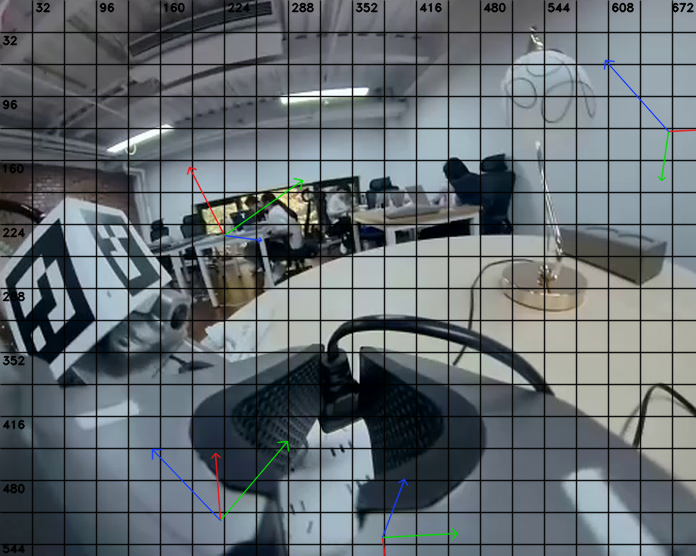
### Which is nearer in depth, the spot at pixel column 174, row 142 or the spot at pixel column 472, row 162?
The spot at pixel column 174, row 142 and the spot at pixel column 472, row 162 differ in depth, and the closer of them is the spot at pixel column 472, row 162.

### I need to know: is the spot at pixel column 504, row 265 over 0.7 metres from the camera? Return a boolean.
False

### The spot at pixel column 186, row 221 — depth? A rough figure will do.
The z-distance from the camera to the spot at pixel column 186, row 221 is 3.1 metres.

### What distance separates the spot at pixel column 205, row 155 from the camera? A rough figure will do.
The distance between the camera and the spot at pixel column 205, row 155 comes out to 3.0 metres.

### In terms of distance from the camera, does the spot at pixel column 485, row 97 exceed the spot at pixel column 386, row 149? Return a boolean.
False

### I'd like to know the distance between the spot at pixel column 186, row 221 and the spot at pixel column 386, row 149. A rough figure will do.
Measured in 3D, the distance from the spot at pixel column 186, row 221 to the spot at pixel column 386, row 149 is 3.7 metres.

